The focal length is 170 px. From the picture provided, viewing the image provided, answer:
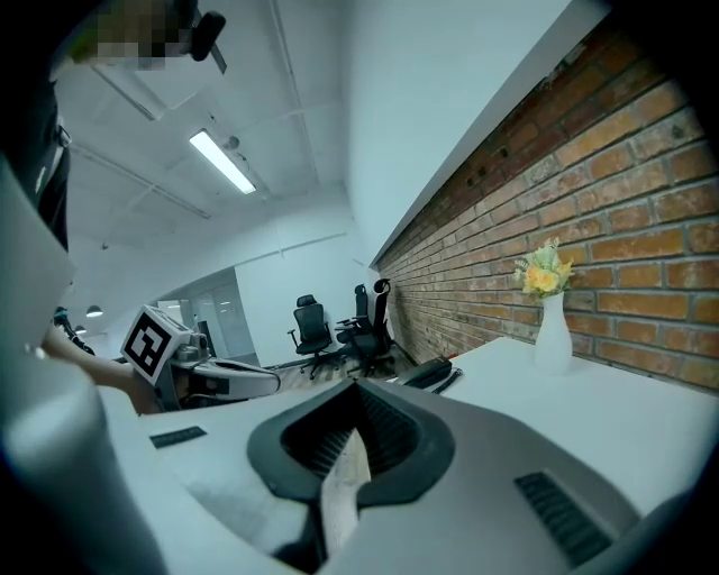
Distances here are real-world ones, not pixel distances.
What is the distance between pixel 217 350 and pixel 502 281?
19.172 ft

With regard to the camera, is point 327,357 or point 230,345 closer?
point 327,357

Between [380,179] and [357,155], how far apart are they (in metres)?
0.641

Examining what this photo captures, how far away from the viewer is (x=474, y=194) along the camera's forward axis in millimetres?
530

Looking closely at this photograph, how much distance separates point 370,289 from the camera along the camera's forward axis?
2.804 meters

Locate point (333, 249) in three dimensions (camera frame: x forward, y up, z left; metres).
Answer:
(2.796, 0.687, 0.437)

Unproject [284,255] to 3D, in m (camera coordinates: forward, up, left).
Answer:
(2.767, 0.608, 1.286)

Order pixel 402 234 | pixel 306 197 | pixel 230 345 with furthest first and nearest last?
pixel 230 345 > pixel 306 197 > pixel 402 234

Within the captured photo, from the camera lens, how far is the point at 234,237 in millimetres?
2717

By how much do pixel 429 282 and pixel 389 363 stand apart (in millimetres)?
1462

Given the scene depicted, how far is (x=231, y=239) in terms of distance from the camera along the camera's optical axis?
271.5 cm

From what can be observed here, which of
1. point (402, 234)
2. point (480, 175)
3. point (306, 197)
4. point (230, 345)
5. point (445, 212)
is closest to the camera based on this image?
point (480, 175)

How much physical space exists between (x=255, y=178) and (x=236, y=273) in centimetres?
170.1

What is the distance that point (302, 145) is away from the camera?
1816 millimetres

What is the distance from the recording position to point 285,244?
108.76 inches

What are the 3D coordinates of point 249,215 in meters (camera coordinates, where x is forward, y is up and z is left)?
(2.727, 1.430, 2.061)

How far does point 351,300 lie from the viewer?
111.33 inches

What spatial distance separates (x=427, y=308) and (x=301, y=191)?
2925 millimetres

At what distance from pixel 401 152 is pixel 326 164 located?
83.19 inches

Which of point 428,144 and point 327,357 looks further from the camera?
point 327,357

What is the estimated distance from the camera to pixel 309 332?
8.520 ft

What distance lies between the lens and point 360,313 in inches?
106.41

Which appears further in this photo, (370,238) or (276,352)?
(276,352)
